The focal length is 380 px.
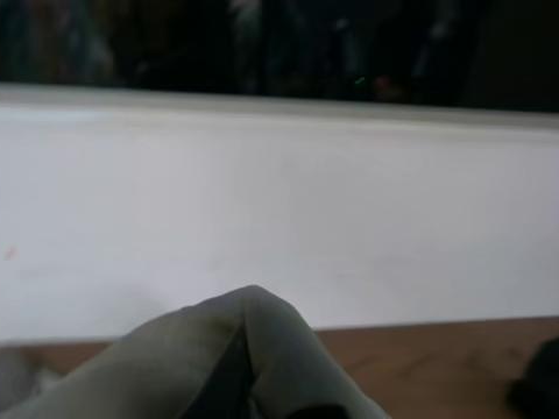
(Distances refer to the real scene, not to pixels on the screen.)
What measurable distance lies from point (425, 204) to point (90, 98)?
0.483 meters

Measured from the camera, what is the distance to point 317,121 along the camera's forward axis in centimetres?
49.0

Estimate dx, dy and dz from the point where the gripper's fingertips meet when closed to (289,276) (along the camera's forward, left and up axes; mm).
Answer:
(503, -19, -72)

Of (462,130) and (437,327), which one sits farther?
(437,327)

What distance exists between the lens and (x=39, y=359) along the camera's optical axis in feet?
1.788

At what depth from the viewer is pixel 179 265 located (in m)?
0.553

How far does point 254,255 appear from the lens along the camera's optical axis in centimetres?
56.7

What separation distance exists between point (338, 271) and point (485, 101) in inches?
13.25

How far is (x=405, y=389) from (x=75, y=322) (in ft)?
1.698

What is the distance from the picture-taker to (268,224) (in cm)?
54.7

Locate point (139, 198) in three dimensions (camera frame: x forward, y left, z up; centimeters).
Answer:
(49.4, 18.6, 1.5)

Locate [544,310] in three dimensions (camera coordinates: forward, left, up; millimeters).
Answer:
(752, -517, -197)

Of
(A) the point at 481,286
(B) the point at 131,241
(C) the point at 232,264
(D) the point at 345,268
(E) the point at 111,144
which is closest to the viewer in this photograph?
(E) the point at 111,144

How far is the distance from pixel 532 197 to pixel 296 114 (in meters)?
0.414

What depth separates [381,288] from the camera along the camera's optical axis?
64.4 cm

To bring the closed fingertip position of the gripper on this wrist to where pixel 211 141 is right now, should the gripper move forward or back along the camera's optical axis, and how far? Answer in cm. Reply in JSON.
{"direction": "forward", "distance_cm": 38.1}

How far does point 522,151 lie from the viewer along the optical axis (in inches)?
22.34

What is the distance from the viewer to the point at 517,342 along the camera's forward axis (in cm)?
69.6

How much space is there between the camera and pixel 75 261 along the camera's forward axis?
0.519 m

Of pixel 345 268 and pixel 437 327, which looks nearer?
pixel 345 268

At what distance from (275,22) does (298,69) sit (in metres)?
0.071

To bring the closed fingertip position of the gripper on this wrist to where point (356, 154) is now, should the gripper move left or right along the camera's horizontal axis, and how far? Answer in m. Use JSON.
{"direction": "right", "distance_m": 0.110}

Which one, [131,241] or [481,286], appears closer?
[131,241]

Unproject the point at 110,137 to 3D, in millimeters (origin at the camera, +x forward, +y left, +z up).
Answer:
(451, 206, 87)

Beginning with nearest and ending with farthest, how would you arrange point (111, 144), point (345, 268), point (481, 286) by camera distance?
point (111, 144), point (345, 268), point (481, 286)

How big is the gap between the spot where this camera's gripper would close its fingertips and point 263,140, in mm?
412

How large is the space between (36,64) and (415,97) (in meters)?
0.535
